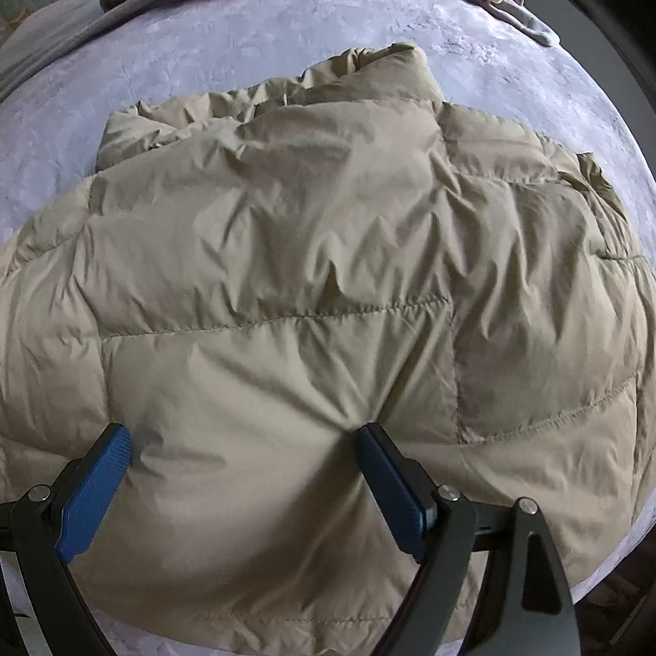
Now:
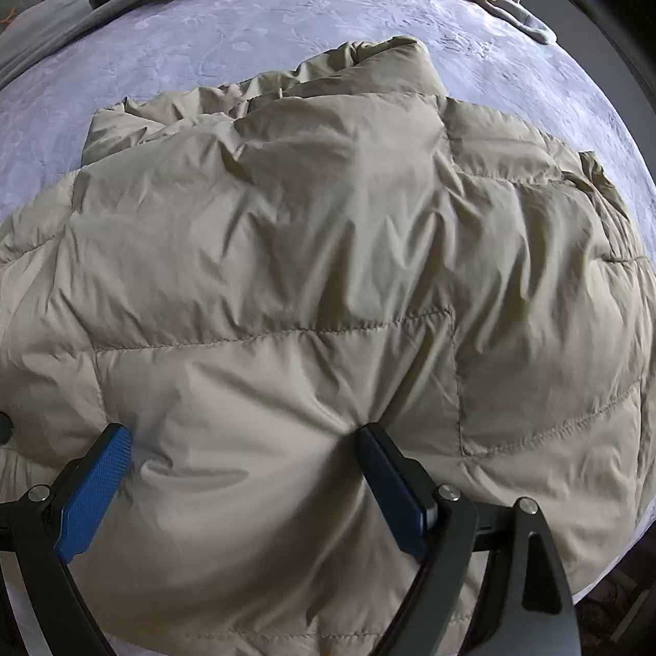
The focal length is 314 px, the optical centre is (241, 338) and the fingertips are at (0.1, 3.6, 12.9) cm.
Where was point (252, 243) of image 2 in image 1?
[251, 234]
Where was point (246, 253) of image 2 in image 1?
[244, 243]
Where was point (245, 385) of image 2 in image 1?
[242, 369]
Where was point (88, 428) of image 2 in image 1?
[91, 411]
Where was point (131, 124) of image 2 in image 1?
[145, 126]
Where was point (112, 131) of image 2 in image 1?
[126, 132]
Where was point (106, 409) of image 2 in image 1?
[108, 393]
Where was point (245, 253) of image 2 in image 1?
[243, 243]
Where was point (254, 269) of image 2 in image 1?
[251, 257]
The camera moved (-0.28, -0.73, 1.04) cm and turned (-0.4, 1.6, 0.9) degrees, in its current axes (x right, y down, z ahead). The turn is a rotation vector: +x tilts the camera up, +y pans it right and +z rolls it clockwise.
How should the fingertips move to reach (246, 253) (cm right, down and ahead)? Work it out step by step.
Same point in image 1: (244, 243)
Lens distortion: too large to triangulate
Depth by eye ≈ 11.2 cm
Right of the camera = (x − centre x) × depth ÷ focal length = (246 − 241) × 11.2 ÷ 314 = 0.2 cm
Down from the camera = (y − centre y) × depth ÷ focal length = (253 − 338) × 11.2 ÷ 314 = -3.0 cm
From the fingertips = (right, down, depth) − fingertips = (0.2, -3.0, 11.2) − (0.1, 3.6, 12.9) = (0.1, -6.6, -1.7) cm
Between the fingers? no
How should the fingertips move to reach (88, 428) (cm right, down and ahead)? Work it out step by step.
Same point in image 1: (91, 411)
Lens distortion: too large to triangulate
Depth by eye ≈ 12.5 cm
Right of the camera ≈ -6.9 cm
Down from the camera ≈ 4.1 cm
From the fingertips = (right, down, depth) − fingertips = (-6.9, 4.1, 12.5) − (0.1, 3.6, 12.9) = (-7.0, 0.5, -0.4) cm
Between the fingers? no
